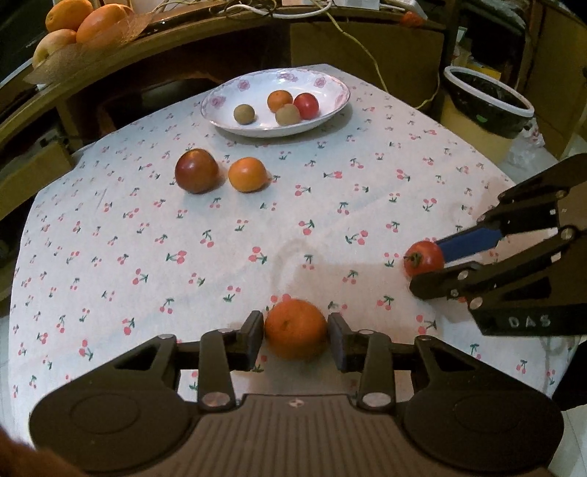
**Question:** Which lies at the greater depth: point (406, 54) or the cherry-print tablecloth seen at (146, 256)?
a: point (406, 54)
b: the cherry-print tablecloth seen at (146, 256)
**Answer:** a

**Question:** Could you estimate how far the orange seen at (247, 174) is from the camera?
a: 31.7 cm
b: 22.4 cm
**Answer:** b

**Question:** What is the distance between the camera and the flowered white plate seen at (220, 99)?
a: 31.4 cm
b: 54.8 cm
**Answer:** a

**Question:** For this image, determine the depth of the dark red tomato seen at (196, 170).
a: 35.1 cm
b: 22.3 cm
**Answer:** b

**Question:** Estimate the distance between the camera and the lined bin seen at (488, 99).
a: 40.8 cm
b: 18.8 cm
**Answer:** a

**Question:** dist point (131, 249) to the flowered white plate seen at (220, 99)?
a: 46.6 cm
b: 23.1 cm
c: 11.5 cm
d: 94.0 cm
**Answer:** b

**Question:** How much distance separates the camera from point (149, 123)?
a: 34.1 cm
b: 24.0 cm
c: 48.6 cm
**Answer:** a

